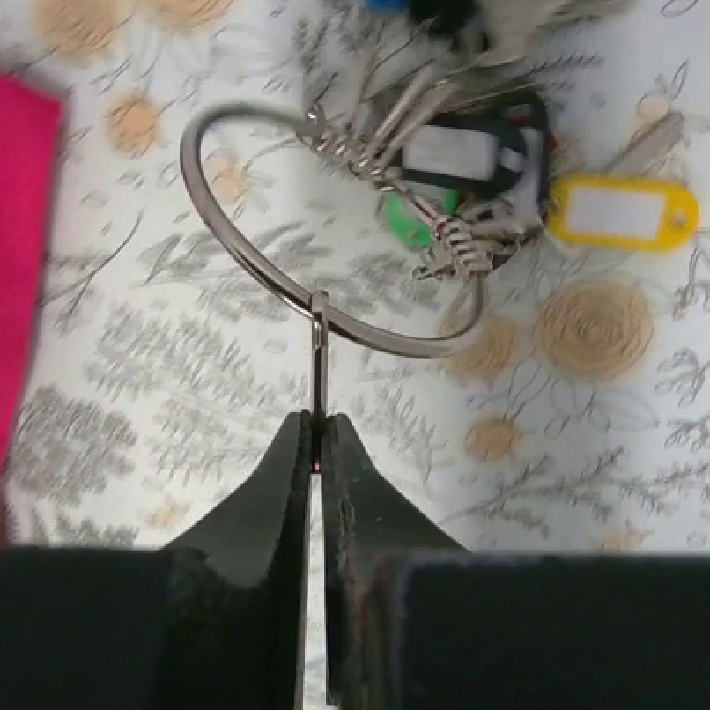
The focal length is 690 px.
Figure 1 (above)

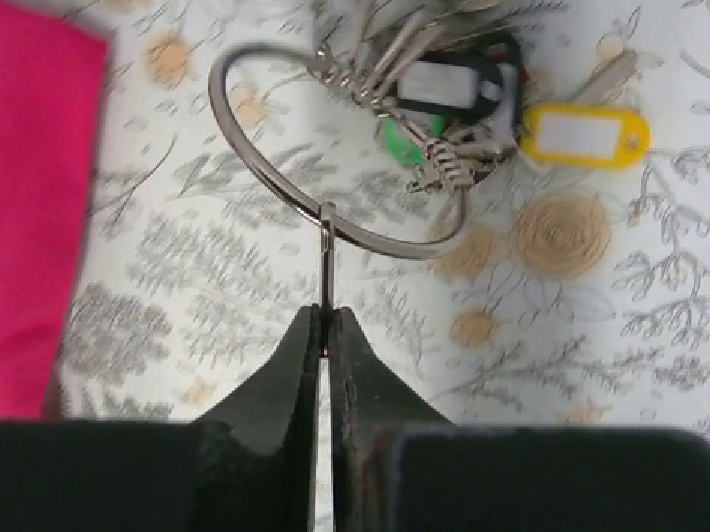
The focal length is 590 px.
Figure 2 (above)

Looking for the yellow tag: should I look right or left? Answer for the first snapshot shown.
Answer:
right
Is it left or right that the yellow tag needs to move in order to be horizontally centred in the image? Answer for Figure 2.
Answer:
left
